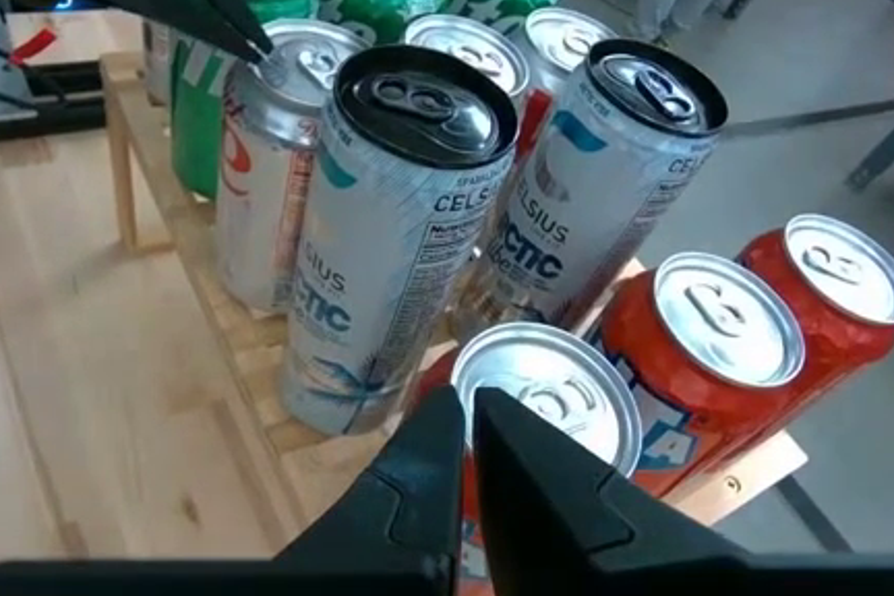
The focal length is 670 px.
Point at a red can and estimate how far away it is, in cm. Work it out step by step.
Location: (694, 332)
Edge pixels: (634, 278), (741, 440)
Span in the image = √((741 - 634)² + (440 - 278)²) = 194 px
Actual span ≈ 6.3 cm
Distance from the camera = focal length × actual span / span in the image = 670 × 6.3 / 194 = 21.8 cm
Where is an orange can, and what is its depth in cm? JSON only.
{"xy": [528, 361], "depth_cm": 18.5}
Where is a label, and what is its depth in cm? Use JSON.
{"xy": [265, 168], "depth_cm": 24.9}
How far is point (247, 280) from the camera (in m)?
0.30
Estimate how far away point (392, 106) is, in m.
0.18
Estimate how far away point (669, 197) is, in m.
0.24
